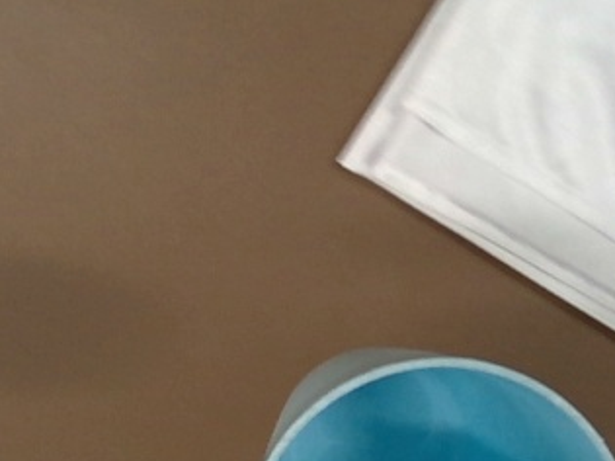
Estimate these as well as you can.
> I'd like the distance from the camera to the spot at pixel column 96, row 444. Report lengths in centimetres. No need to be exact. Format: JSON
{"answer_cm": 42}
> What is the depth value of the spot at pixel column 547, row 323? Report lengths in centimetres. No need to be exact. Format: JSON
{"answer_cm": 42}
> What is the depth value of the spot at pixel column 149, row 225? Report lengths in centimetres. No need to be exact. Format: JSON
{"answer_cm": 41}
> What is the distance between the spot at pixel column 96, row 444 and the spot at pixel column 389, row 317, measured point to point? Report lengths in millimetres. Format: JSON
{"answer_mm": 179}
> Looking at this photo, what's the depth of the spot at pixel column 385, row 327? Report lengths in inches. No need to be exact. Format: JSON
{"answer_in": 16}
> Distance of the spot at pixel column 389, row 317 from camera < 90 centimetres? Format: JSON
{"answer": true}
